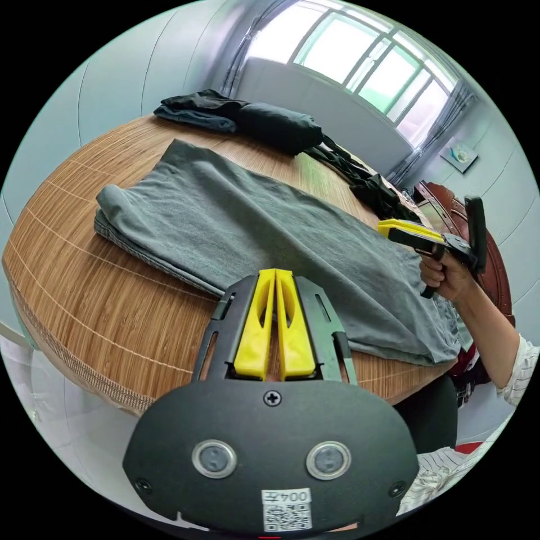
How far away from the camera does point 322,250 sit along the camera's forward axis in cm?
25.4

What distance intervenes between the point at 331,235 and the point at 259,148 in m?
0.38

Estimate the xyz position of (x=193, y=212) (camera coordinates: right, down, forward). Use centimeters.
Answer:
(-10.8, -8.5, 19.7)

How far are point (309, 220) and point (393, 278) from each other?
0.24m

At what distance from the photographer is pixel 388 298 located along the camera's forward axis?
10.46 inches

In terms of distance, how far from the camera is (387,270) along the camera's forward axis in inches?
12.27

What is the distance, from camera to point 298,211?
28.2 centimetres

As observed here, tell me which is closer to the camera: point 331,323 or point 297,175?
point 331,323

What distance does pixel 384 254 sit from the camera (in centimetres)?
34.5

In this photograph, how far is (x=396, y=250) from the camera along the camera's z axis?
392 mm

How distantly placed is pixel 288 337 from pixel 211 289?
112 millimetres

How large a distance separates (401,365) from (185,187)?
0.50 meters

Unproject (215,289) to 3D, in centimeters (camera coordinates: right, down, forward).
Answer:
(-5.9, 1.6, 16.1)

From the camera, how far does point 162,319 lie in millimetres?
135

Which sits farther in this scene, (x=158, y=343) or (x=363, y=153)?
(x=363, y=153)

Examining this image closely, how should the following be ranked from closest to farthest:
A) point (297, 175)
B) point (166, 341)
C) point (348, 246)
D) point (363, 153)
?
1. point (166, 341)
2. point (348, 246)
3. point (297, 175)
4. point (363, 153)

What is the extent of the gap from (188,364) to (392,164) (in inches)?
120.92

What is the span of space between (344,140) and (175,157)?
8.125 ft

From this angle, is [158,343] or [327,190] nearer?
[158,343]

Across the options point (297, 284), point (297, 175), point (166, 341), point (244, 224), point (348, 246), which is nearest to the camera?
point (297, 284)

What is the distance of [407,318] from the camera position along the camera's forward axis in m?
0.26

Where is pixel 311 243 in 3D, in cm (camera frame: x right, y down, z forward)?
(6.5, -4.9, 25.0)

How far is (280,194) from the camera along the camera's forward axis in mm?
294
